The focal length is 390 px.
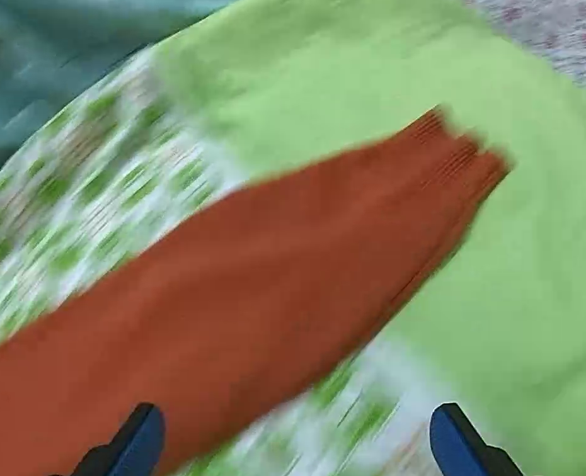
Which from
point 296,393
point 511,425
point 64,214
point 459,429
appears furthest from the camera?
point 64,214

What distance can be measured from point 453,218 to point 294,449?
14.2cm

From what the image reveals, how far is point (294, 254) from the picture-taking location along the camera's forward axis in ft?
0.683

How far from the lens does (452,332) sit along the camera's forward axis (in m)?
0.159

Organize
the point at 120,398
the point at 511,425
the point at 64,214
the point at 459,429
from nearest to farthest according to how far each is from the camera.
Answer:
the point at 459,429 < the point at 511,425 < the point at 120,398 < the point at 64,214

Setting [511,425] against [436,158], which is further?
[436,158]

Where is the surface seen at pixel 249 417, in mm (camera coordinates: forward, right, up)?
(164, -20, -81)

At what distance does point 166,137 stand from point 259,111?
86 mm

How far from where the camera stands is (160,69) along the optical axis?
1.076 ft

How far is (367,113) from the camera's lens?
274 mm

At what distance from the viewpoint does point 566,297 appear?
14.9cm

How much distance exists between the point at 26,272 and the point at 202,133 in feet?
0.650

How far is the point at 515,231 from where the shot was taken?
0.181m

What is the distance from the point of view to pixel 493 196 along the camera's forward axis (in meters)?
0.199

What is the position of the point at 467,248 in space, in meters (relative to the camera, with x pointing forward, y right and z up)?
(0.184, 0.088, -0.003)

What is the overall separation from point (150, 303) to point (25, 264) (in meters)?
0.178

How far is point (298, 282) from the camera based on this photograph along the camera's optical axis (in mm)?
198

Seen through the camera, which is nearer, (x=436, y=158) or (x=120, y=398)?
(x=120, y=398)

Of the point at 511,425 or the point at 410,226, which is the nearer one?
the point at 511,425

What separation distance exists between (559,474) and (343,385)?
103 mm

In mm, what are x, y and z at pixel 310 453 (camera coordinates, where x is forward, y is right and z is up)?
(146, 8, -90)

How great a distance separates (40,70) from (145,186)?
180 millimetres

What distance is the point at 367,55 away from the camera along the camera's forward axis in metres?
0.317
